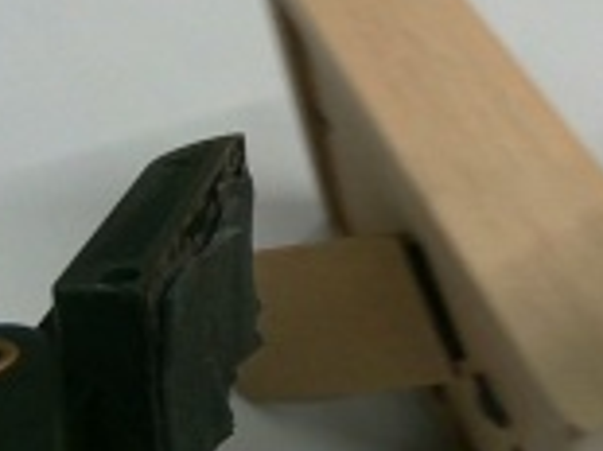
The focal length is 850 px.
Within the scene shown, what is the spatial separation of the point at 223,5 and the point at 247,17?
0.034ft

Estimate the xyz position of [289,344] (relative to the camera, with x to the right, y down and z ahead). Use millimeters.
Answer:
(-2, 27, 195)

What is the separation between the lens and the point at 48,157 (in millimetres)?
262

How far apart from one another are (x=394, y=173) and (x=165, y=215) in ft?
0.199

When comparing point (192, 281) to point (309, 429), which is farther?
point (309, 429)

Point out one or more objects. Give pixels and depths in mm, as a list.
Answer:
- wooden back stand (336, 324): 185 mm

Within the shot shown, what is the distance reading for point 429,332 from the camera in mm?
174

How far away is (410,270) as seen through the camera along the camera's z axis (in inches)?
6.66

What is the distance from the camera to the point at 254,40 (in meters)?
0.316

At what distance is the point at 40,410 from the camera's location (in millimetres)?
67

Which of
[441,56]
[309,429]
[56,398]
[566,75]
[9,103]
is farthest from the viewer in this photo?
[566,75]

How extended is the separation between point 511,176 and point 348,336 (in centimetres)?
6.7

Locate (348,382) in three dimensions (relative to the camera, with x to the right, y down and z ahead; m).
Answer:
(0.011, 0.036, 0.194)

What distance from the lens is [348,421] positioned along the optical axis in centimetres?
22.6

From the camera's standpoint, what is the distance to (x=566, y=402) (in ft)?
0.369

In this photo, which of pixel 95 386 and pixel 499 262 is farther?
pixel 499 262

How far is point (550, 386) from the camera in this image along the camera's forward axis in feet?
0.374

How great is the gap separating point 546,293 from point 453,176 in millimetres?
24
